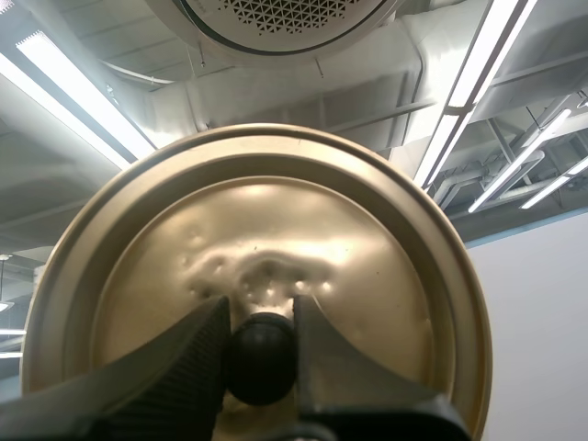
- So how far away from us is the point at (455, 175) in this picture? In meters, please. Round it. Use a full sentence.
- From the viewpoint of this photo, the point at (455, 175) is 4.3 m away.
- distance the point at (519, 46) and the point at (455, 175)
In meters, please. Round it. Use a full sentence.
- The distance separating the point at (519, 46) and the point at (455, 175) is roughly 2.4 m.
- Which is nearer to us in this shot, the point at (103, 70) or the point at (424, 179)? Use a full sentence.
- Depth-wise, of the point at (103, 70) and the point at (424, 179), the nearer is the point at (103, 70).
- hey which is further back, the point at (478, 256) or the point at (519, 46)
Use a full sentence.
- Seen from the camera, of the point at (478, 256) and the point at (519, 46) the further one is the point at (519, 46).
